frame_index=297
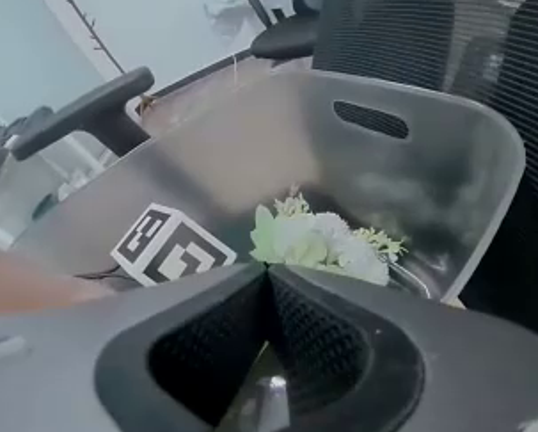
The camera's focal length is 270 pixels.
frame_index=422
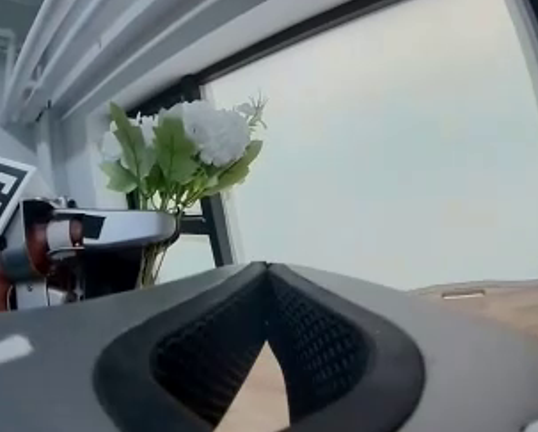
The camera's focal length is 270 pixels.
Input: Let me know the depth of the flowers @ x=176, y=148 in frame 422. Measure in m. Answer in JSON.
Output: {"answer_m": 0.21}
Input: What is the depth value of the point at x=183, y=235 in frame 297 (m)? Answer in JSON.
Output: {"answer_m": 0.21}
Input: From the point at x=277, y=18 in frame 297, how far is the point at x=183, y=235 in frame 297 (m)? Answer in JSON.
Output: {"answer_m": 1.72}
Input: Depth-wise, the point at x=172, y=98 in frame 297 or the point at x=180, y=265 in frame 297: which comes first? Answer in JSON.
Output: {"answer": "point at x=180, y=265 in frame 297"}
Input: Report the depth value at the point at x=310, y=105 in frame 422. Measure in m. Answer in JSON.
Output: {"answer_m": 1.13}
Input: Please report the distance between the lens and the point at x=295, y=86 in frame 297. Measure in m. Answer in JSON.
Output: {"answer_m": 0.26}
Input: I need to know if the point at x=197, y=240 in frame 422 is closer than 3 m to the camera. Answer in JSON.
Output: {"answer": true}
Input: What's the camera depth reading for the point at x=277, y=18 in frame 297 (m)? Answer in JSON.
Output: {"answer_m": 1.38}
